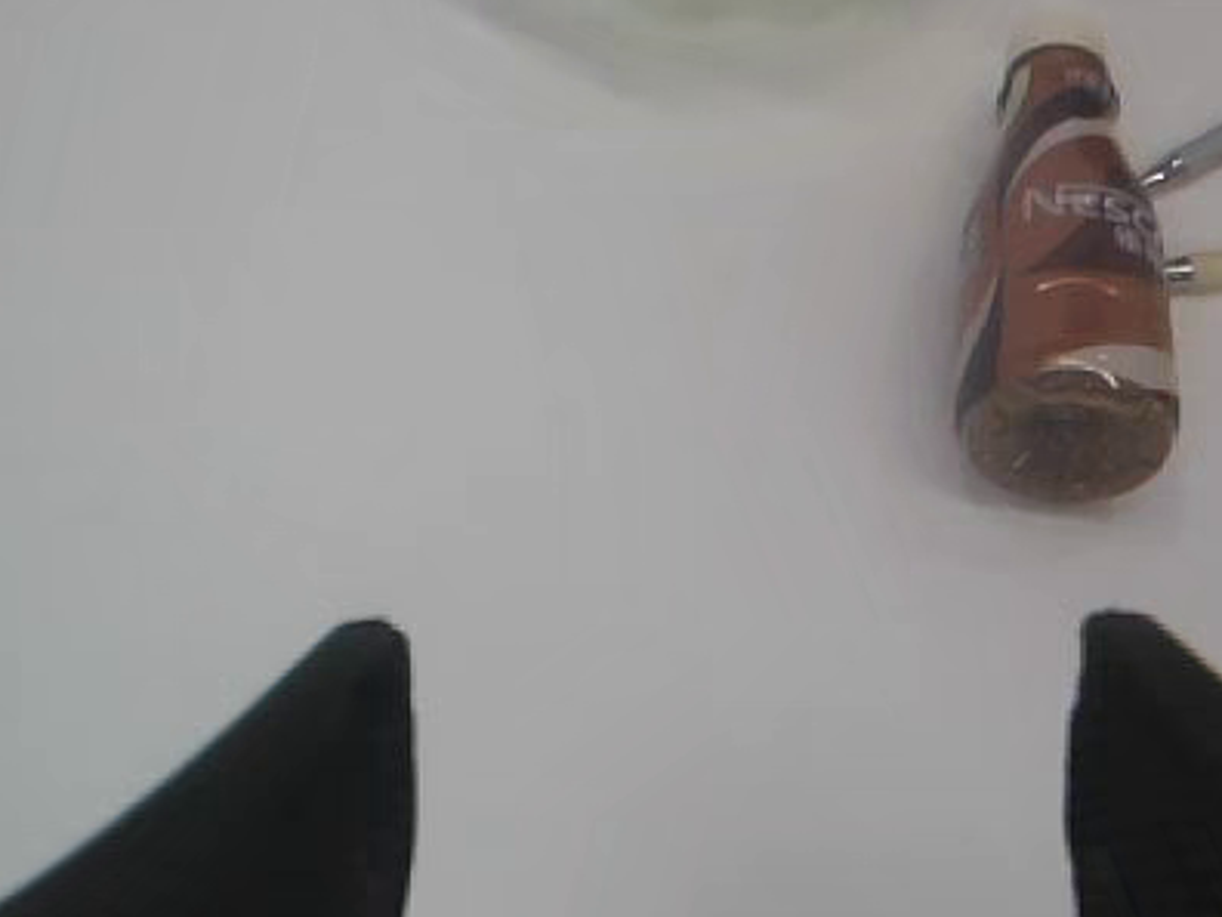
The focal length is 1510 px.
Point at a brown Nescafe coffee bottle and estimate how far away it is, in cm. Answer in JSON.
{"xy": [1066, 347], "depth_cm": 37.8}
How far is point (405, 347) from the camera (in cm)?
44.5
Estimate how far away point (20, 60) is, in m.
0.520
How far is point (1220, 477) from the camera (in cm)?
42.2
